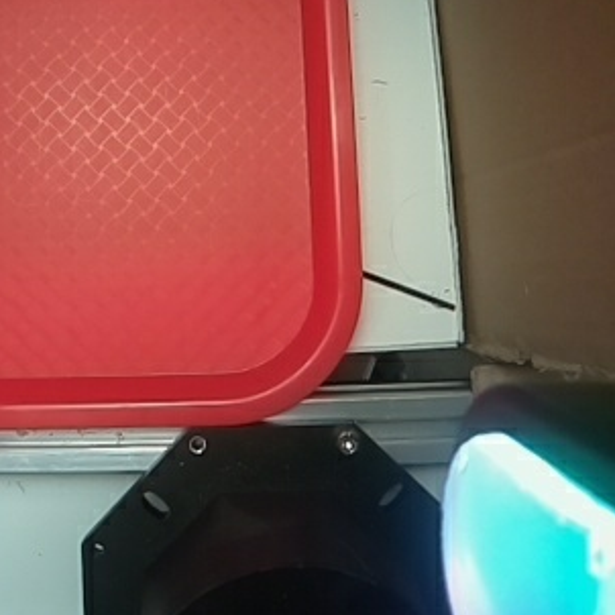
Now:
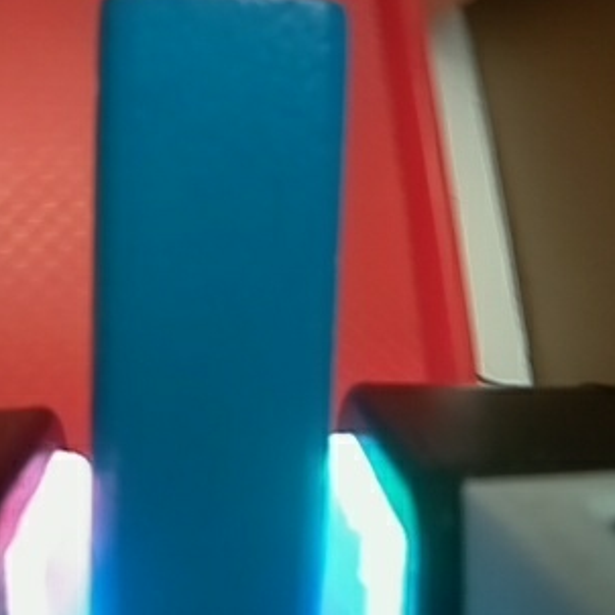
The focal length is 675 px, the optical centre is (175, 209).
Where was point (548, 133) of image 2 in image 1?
out of view
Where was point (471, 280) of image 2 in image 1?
[390, 171]
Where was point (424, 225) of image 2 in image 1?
[322, 107]
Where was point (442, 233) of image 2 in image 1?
[340, 116]
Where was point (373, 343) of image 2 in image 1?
[256, 232]
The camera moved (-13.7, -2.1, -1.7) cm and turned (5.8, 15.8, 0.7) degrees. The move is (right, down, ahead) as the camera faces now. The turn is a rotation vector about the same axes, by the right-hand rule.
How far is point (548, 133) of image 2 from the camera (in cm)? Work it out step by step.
In image 1: out of view, so can't triangulate
Depth ≈ 31.3 cm
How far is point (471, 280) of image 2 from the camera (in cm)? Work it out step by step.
In image 1: (390, 171)
Lens distortion: small
Corrected for the turn = (390, 171) rotated by (-5.8, -15.8, -0.7) degrees = (197, 239)
Parallax in x = 197 − 471 = -274 px
Pixels from centre = 197 − 175 = 22 px
Depth = (focal length × move right − pixels from centre × move ahead) / parallax = (675 × (-13.7) − 22 × (-1.7)) / (-274) = (-9247.5 − (-37.4)) / (-274) = -9210.1 / (-274) = 33.6 cm
